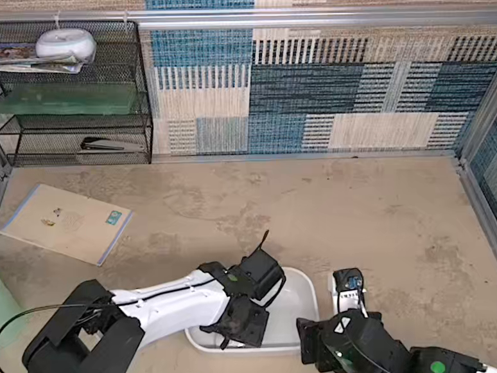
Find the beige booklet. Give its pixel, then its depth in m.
(68, 223), 1.102 m
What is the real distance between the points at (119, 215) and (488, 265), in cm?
81.4
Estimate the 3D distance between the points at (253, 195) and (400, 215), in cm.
34.1
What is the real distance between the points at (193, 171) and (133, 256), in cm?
29.4
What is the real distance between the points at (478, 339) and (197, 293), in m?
0.63
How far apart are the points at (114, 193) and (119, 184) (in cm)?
2.9
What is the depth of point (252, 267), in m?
0.75
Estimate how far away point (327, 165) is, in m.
1.22
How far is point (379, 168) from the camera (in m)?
1.21
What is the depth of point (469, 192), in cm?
117.8
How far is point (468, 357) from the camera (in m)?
0.55
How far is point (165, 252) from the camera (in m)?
1.05
